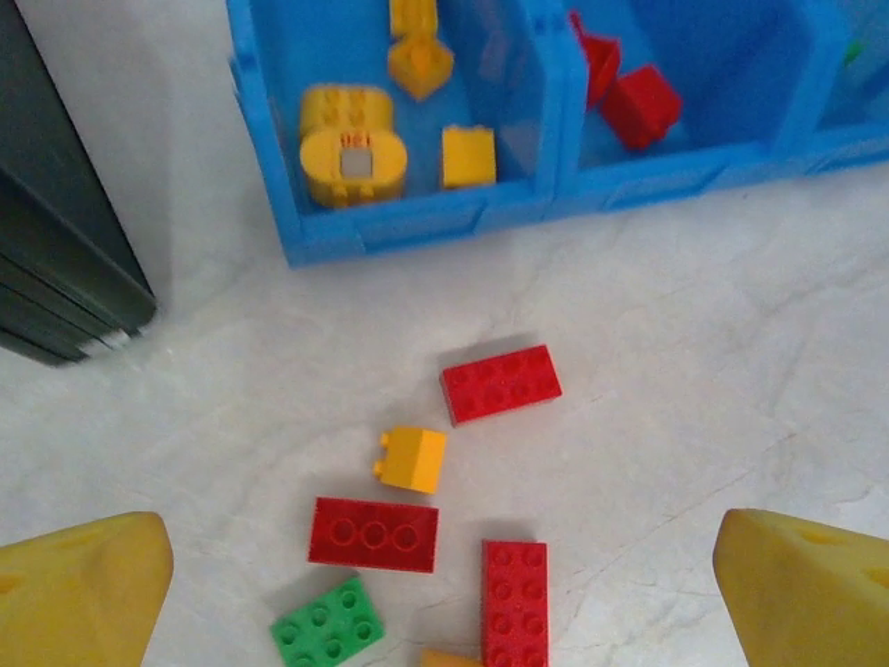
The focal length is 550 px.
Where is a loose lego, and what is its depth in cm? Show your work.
Location: (413, 460)
Opposite edges: (403, 488), (415, 427)
Size in the image = sqrt((415 - 403)^2 + (488 - 427)^2) = 62 px
Actual size: about 3.2 cm
Distance = focal length * actual size / size in the image = 550 * 3.2 / 62 = 28.4 cm
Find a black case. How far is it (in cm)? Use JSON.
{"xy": [56, 250], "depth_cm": 21.1}
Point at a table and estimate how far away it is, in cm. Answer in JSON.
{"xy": [723, 361], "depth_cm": 34.6}
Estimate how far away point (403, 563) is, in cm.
27.5
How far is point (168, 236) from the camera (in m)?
0.336
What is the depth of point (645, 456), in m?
0.324
